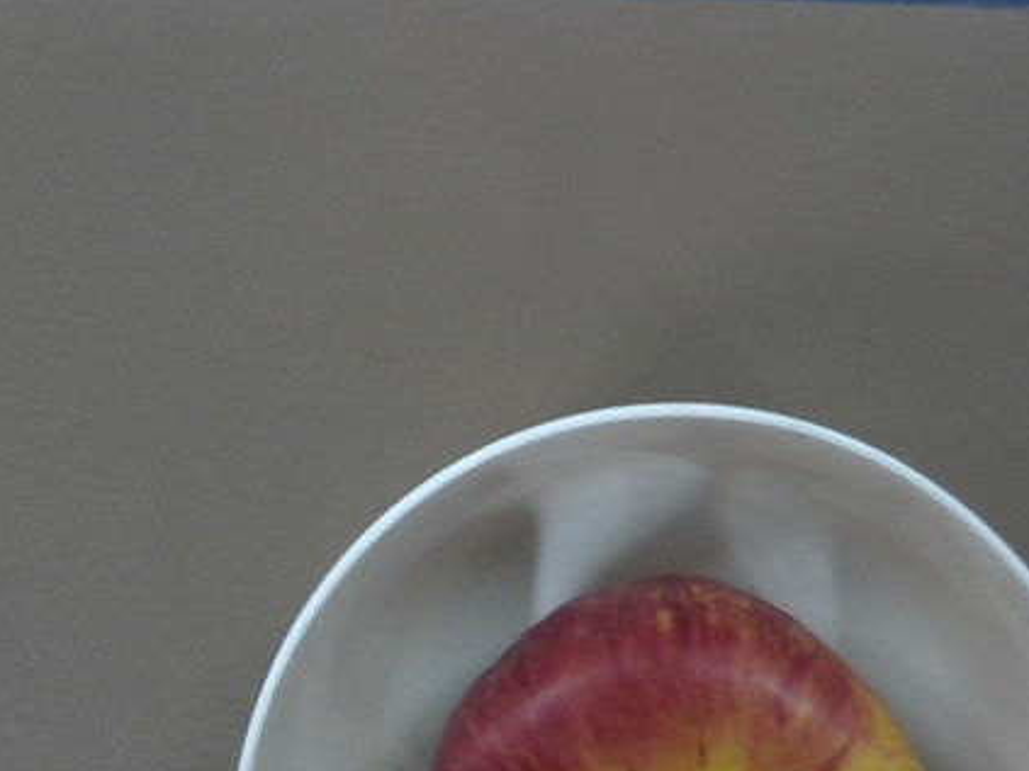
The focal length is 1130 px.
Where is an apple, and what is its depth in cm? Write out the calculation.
Position in the image: (667, 706)
Endpoints: (460, 705), (881, 705)
Apparent size = 881 - 460 = 421 px
Physical size ≈ 5.6 cm
Depth = focal length × physical size / apparent size = 1130 × 5.6 / 421 = 15.0 cm
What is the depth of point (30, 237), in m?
0.204
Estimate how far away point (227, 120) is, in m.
0.204
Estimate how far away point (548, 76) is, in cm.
20.2
